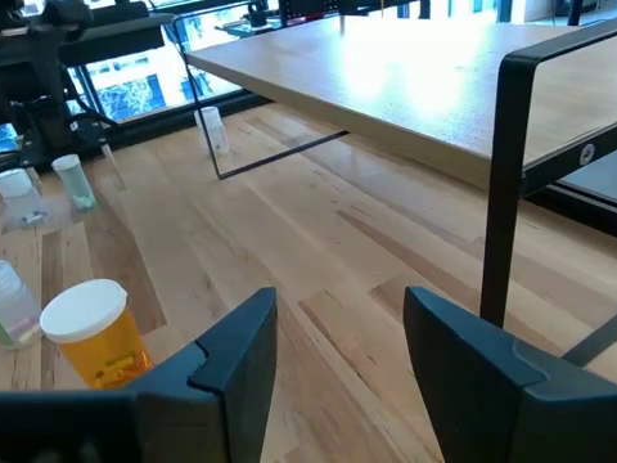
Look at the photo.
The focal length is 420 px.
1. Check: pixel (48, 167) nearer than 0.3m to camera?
no
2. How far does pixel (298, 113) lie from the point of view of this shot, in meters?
0.679
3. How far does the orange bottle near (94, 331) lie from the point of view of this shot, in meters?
0.221
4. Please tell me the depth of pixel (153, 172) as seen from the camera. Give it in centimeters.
56.2
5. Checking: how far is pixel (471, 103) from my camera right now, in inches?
7.3
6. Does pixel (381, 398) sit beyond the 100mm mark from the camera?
yes
